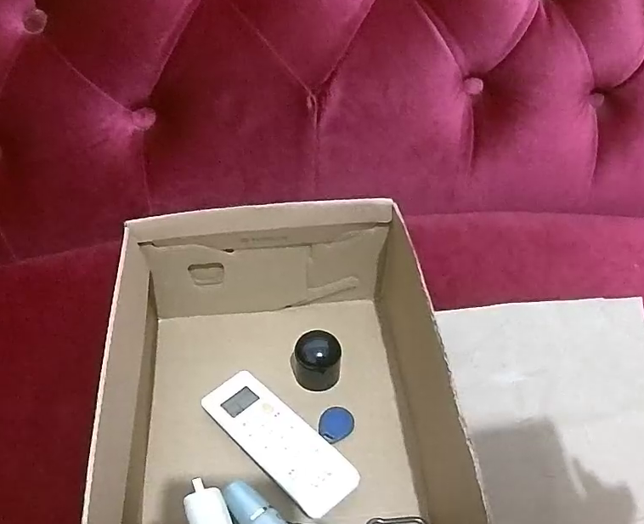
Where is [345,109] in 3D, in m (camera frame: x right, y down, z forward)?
(0.027, -0.160, 0.532)

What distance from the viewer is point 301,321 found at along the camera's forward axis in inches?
18.46

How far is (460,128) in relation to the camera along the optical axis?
56.6 cm

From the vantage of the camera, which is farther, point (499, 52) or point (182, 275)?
point (499, 52)

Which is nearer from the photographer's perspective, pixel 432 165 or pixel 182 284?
pixel 182 284

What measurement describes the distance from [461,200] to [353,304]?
0.220 meters

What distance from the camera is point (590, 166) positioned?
60.5 centimetres

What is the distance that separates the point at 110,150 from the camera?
0.524 meters

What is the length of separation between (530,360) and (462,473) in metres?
0.199

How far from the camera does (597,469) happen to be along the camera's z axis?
1.203 feet

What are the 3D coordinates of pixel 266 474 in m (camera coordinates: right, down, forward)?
(-0.038, 0.150, 0.348)

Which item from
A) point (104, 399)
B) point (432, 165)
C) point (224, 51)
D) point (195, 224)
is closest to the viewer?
point (104, 399)

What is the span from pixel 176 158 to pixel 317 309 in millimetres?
224

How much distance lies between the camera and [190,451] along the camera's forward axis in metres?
0.371

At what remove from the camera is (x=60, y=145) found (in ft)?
1.670

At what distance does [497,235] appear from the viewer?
579 millimetres

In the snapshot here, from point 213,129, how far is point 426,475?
38.9 cm
